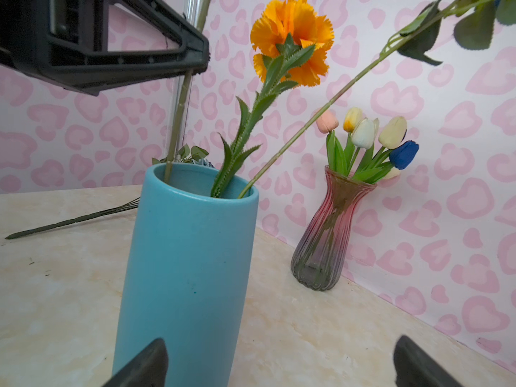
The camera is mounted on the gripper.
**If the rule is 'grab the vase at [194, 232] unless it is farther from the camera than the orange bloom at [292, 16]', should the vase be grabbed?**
yes

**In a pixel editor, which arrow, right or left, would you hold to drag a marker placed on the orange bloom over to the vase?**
left

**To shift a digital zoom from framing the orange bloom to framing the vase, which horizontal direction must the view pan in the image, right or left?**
left

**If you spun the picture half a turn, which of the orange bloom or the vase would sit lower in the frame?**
the orange bloom

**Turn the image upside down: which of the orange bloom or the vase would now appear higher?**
the vase

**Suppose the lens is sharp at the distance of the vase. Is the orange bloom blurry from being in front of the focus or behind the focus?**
behind the focus

